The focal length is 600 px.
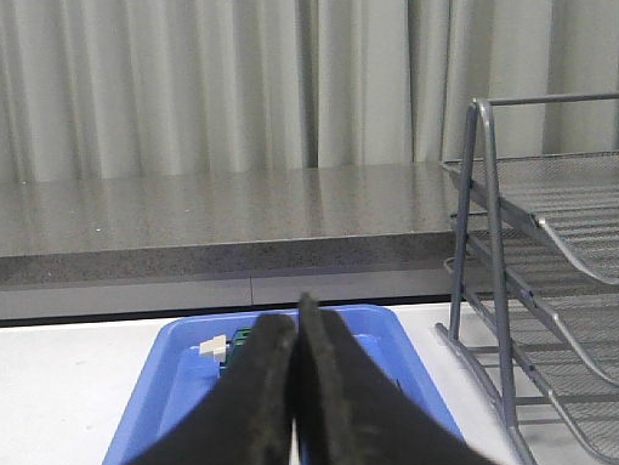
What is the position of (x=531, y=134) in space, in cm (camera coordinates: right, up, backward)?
(46.1, 20.6, -126.2)

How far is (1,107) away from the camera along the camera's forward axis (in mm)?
1234

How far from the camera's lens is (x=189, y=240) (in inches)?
29.27

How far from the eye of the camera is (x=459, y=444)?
2.72 inches

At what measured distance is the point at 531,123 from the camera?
4.119 ft

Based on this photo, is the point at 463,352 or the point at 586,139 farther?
the point at 586,139

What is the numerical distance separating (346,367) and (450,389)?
19.90 inches

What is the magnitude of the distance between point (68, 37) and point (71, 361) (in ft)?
2.505

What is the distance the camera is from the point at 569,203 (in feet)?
2.033

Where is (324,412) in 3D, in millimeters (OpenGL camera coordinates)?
(2, -24, -83)

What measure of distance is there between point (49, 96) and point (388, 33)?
691 millimetres

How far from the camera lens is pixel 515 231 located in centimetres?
52.3

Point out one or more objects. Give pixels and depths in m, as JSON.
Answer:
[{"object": "blue tray", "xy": [152, 397], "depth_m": 0.532}, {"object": "rack", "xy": [584, 262], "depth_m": 0.386}]

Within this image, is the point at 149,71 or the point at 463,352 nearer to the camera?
the point at 463,352

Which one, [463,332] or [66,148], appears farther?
[66,148]

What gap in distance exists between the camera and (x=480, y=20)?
117.6 cm

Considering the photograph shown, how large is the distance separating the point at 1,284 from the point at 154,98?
21.79 inches

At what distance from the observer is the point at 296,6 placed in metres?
1.129
